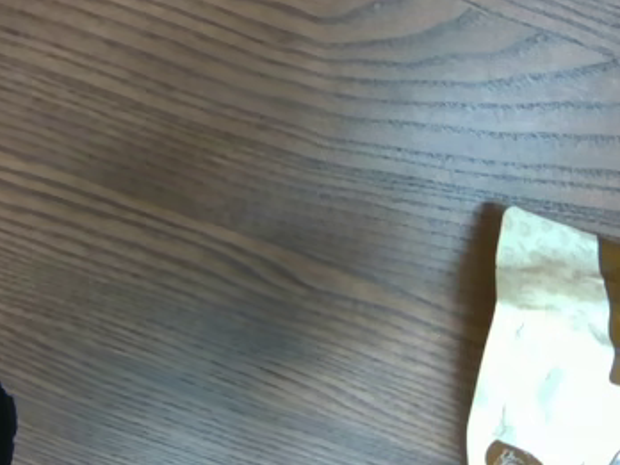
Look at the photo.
<question>Distance, the spot at pixel x=460, y=417 to the spot at pixel x=273, y=451? In inches, please. Reply in plain English.</question>
<answer>Just about 3.4 inches.</answer>
<question>Along the viewing direction, how far away is the spot at pixel x=111, y=342? In inches, please. Reply in plain English.</question>
<answer>The depth is 10.5 inches.</answer>
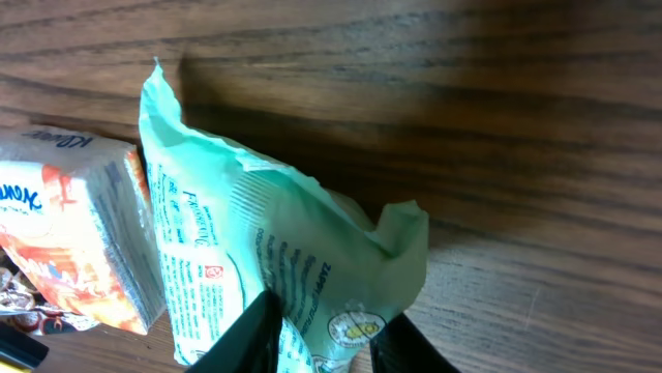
<question>Distance, the spot at pixel x=157, y=121 to the spot at pixel x=218, y=53? In inches, please. Reply in plain English.</question>
<answer>Just about 0.9 inches.</answer>
<question>Along the viewing direction, how far away is the spot at pixel x=144, y=345? In inches, please. Reply in plain English.</question>
<answer>The depth is 7.8 inches.</answer>
